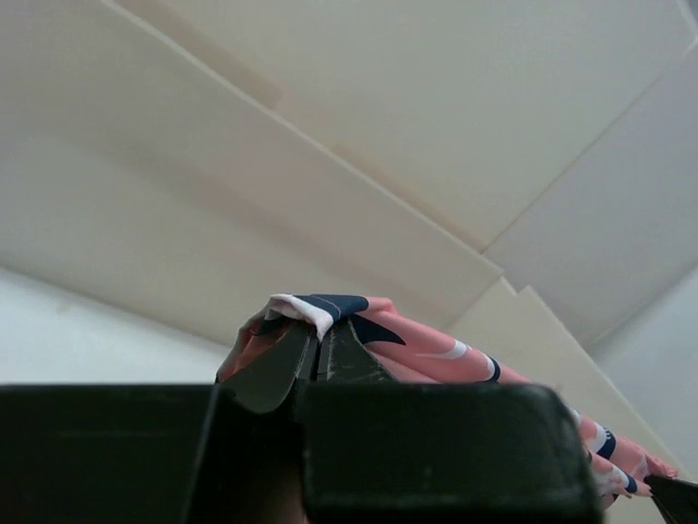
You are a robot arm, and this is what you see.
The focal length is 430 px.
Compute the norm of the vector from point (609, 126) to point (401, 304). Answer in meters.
Roughly 0.634 m.
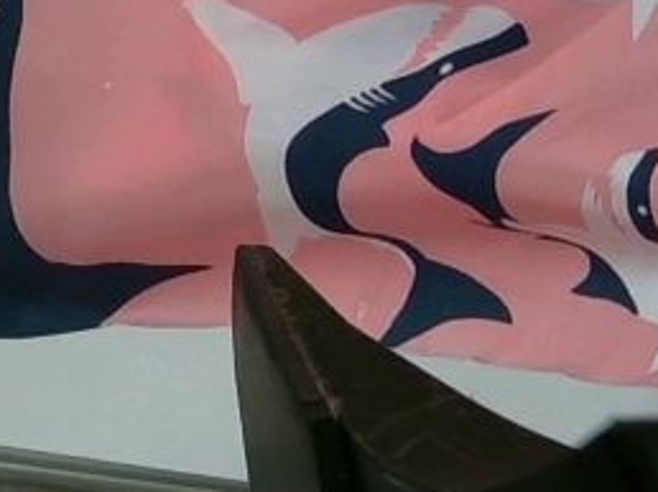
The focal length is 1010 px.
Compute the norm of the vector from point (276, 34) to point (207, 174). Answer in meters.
Roughly 0.042 m.
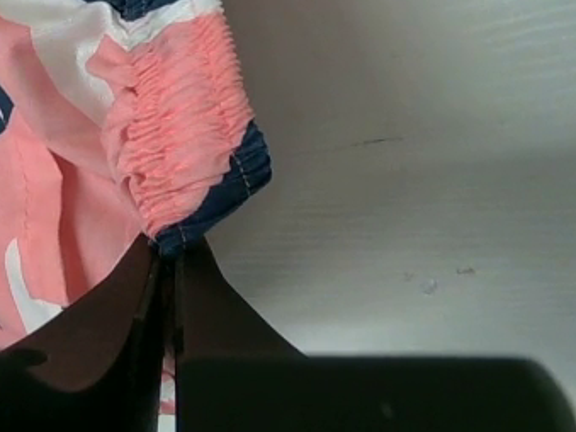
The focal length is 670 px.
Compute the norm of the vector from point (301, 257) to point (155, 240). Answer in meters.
Roughly 0.133 m.
